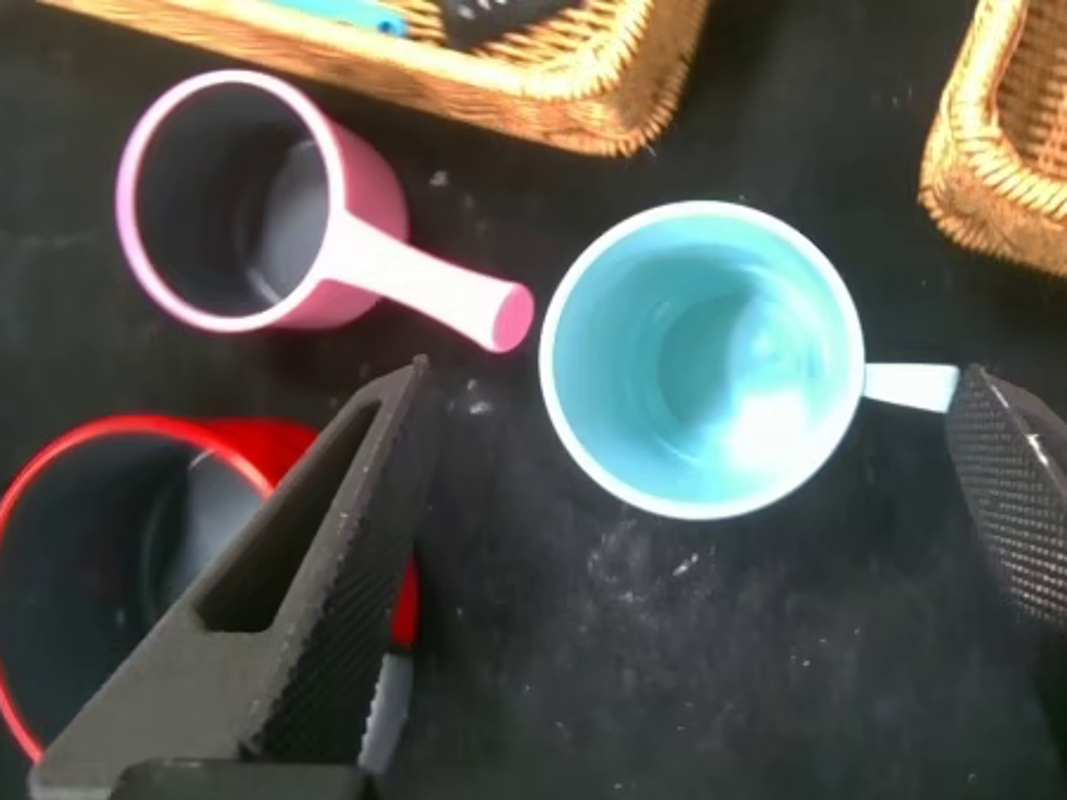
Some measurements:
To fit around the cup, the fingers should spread 7.9 centimetres.
